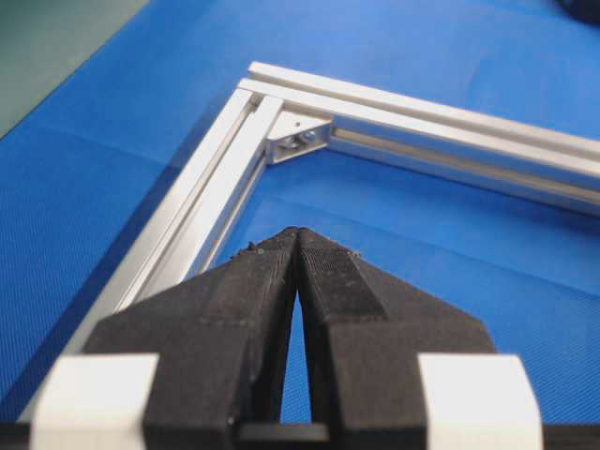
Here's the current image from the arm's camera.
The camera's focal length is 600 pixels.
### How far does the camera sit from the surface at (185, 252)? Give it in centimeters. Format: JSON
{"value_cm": 26.4}

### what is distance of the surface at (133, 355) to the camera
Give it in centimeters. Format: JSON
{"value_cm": 7.0}

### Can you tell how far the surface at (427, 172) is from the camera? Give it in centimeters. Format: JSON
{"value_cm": 33.8}

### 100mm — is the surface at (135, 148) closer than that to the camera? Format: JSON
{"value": false}

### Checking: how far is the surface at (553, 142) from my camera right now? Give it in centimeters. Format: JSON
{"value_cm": 31.8}

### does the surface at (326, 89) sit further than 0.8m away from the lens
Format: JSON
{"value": false}

